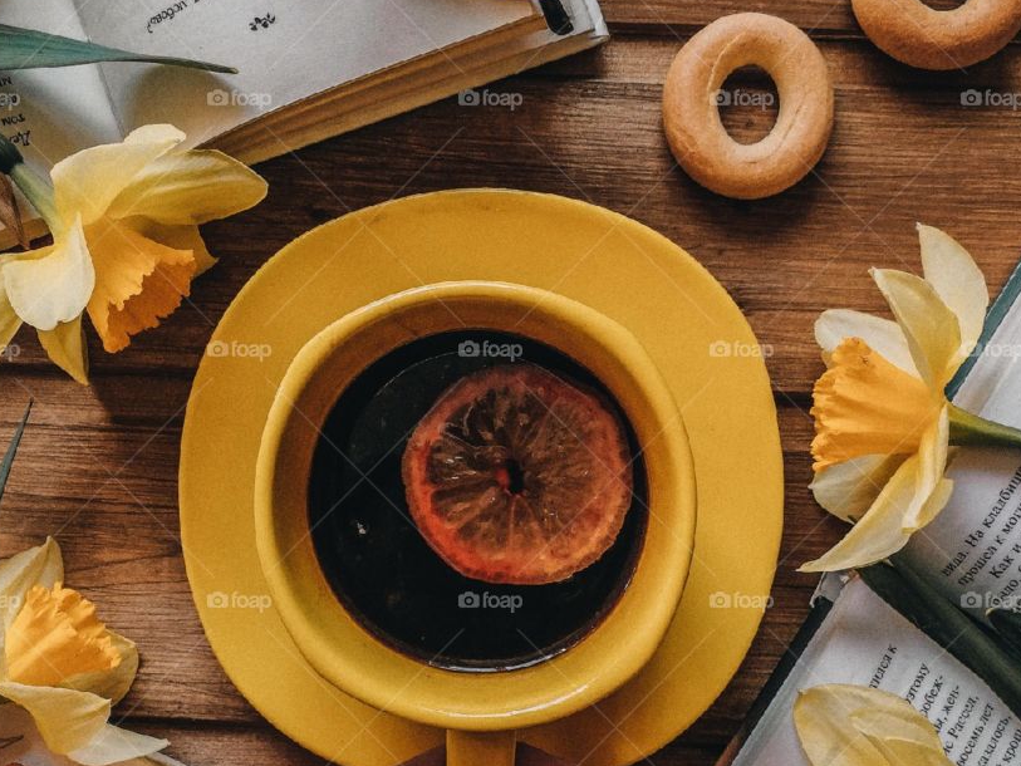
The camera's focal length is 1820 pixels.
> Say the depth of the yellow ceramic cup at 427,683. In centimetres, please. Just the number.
41.3
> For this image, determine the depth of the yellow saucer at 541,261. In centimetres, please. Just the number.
44.5
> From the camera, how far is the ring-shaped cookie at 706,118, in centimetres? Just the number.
46.3
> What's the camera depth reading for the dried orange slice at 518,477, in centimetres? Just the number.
45.6
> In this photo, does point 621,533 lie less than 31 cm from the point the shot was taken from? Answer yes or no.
No
